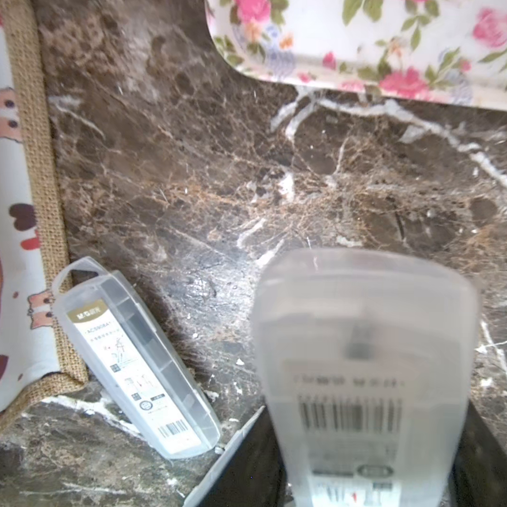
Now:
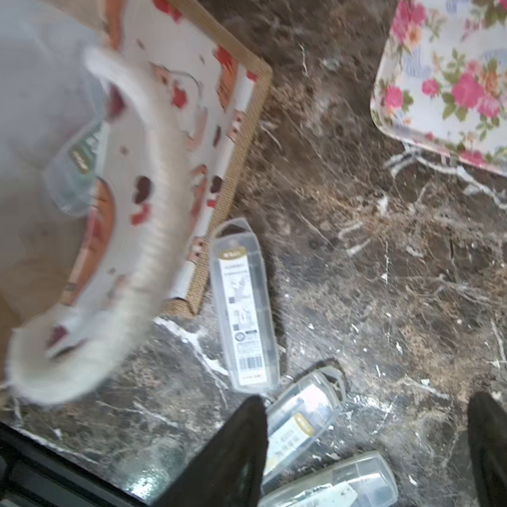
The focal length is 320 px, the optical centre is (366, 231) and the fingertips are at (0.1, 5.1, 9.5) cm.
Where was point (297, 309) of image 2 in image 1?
[215, 347]
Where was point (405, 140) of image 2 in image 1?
[288, 81]
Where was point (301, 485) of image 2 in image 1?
out of view
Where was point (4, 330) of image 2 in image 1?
out of view
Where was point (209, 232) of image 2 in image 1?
[49, 283]
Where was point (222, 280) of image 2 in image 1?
[90, 348]
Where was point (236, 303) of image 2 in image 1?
[123, 370]
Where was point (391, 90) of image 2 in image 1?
out of view
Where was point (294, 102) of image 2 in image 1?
[93, 51]
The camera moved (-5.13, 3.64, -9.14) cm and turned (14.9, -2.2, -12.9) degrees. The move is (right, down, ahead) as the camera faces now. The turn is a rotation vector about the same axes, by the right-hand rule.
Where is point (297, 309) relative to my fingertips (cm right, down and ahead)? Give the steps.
Same point in image 1: (215, 347)
Lens distortion: small
With the camera's turn undone = (215, 347) rotated by (-14.9, 2.2, 12.9) degrees = (178, 407)
Parallax in x = 178 - 297 = -119 px
Pixels from centre = 178 - 366 = -188 px
Depth = (focal length × move right - pixels from centre × move ahead) / parallax = (320 × (-5.13) - (-188) × (-9.14)) / (-119) = (-1641.6 - 1718.32) / (-119) = -3359.92 / (-119) = 28.2 cm
Right of the camera ≈ -6.1 cm
Down from the camera ≈ 6.5 cm
Offset = (right, down, depth) - fingertips = (-6.1, 6.5, 28.2) - (0.1, 5.1, 9.5) = (-6.2, 1.4, 18.7) cm
Between the fingers? no
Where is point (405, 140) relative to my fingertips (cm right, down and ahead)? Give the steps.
Same point in image 1: (288, 81)
Lens distortion: small
With the camera's turn undone = (288, 81) rotated by (-14.9, 2.2, 12.9) degrees = (330, 163)
Parallax in x = 330 - 405 = -75 px
Pixels from centre = 330 - 366 = -36 px
Depth = (focal length × move right - pixels from centre × move ahead) / parallax = (320 × (-5.13) - (-36) × (-9.14)) / (-75) = (-1641.6 - 329.04) / (-75) = -1970.64 / (-75) = 26.3 cm
Right of the camera ≈ 3.2 cm
Down from the camera ≈ -6.9 cm
Offset = (right, down, depth) - fingertips = (3.2, -6.9, 26.3) - (0.1, 5.1, 9.5) = (3.1, -12.0, 16.8) cm
Between the fingers? no
